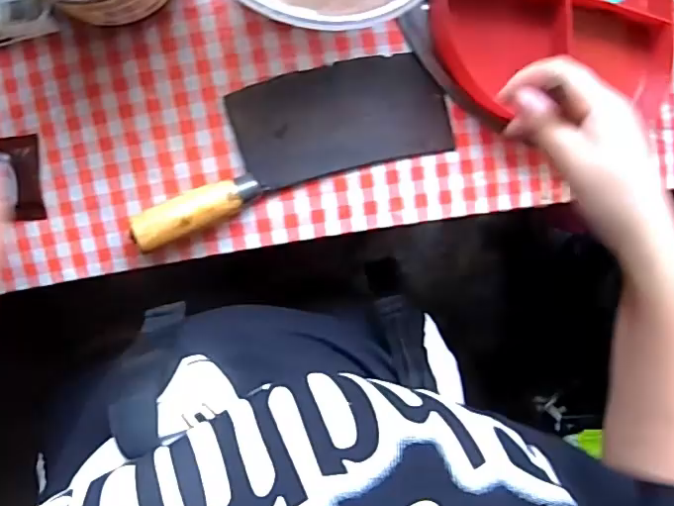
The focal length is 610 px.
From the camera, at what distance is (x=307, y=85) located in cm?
46.2

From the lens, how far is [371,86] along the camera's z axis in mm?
473

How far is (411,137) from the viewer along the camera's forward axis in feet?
1.587

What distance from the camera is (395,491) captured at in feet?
0.701

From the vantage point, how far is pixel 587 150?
30.6 cm

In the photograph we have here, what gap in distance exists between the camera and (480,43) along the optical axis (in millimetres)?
439

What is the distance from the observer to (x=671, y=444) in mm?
284

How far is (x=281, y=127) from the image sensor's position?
18.17 inches
